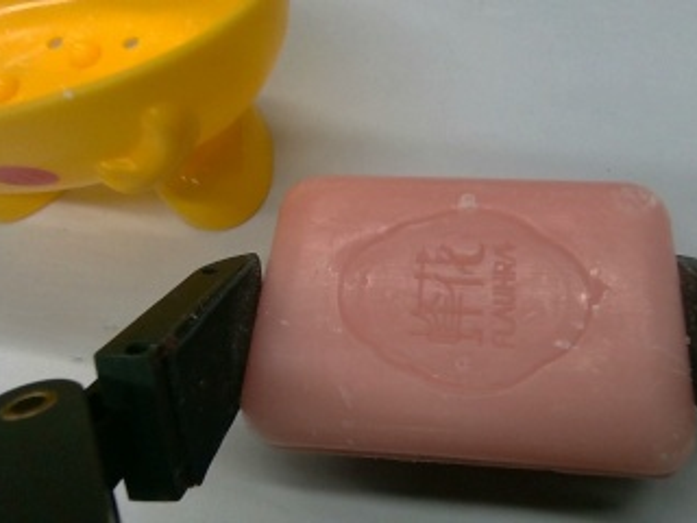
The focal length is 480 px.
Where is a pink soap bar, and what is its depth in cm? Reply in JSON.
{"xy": [469, 327], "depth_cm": 7.6}
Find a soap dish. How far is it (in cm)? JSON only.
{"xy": [101, 99], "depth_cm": 7.2}
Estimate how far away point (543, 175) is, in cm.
12.2
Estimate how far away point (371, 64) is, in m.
0.139
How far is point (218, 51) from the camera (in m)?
0.078
